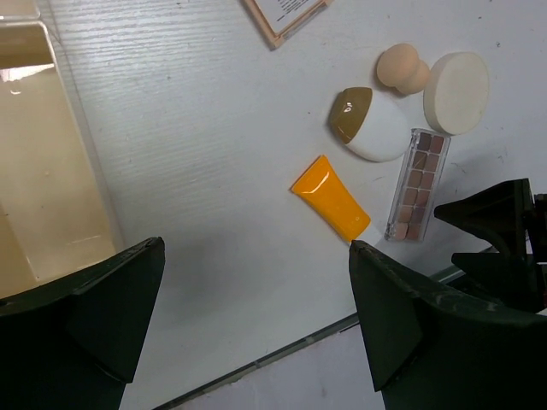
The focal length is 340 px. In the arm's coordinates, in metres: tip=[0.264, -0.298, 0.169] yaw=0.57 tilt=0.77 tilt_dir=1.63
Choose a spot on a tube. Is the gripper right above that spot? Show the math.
Tube: at (332, 199)
Spot straight below the gripper: (184, 190)
Offset right in the image ≈ 0.141 m
Offset up in the image ≈ -0.015 m
Image right, in the arm's axes = (cos(yaw), sin(yaw)) = (cos(0.57), sin(0.57)) = (0.842, 0.540)
Image up, in the arm's axes = (-sin(yaw), cos(yaw)) = (-0.540, 0.842)
Move = offset right * image right + offset up * image up = 0.141 * (0.842, 0.540) + (-0.015) * (-0.540, 0.842) = (0.127, 0.064) m
Target = tip + move = (0.264, -0.298) + (0.127, 0.064) = (0.391, -0.234) m
Length of the move = sqrt(0.127^2 + 0.064^2) = 0.142 m
Lined up (within 0.02 m)? 0.142 >= 0.02, so no
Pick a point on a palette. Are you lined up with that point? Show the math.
Palette: at (416, 183)
Spot straight below the gripper: (184, 190)
Offset right in the image ≈ 0.263 m
Offset up in the image ≈ -0.008 m, ignoring height (the point only appears above the landing spot because of the viewpoint)
Image right, in the arm's axes = (cos(yaw), sin(yaw)) = (cos(0.57), sin(0.57)) = (0.842, 0.540)
Image up, in the arm's axes = (-sin(yaw), cos(yaw)) = (-0.540, 0.842)
Move = offset right * image right + offset up * image up = 0.263 * (0.842, 0.540) + (-0.008) * (-0.540, 0.842) = (0.226, 0.135) m
Target = tip + move = (0.264, -0.298) + (0.226, 0.135) = (0.490, -0.163) m
Length of the move = sqrt(0.226^2 + 0.135^2) = 0.263 m
Lined up (within 0.02 m)? 0.263 >= 0.02, so no
